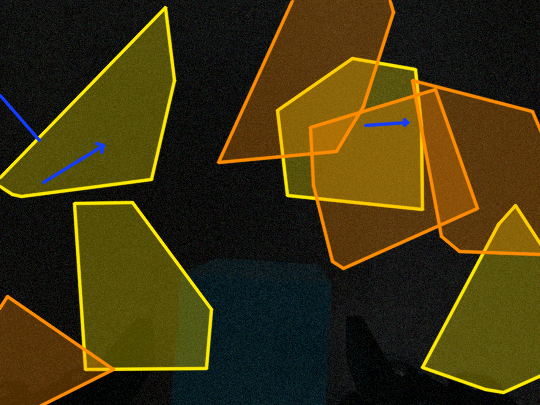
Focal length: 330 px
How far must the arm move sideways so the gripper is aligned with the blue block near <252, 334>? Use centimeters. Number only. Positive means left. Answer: -0.3
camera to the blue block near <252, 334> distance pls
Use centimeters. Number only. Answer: 12.2
